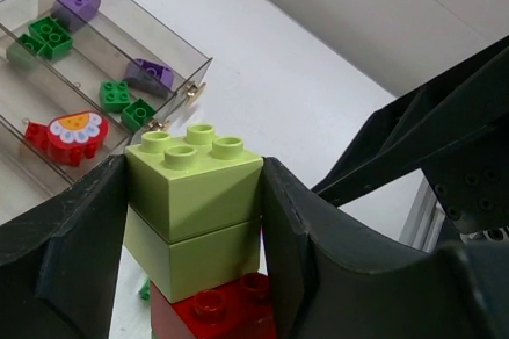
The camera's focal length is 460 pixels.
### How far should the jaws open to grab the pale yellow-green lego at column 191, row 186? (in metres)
0.040m wide.

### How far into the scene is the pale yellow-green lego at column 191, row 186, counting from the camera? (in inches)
It's roughly 4.8in from the lens.

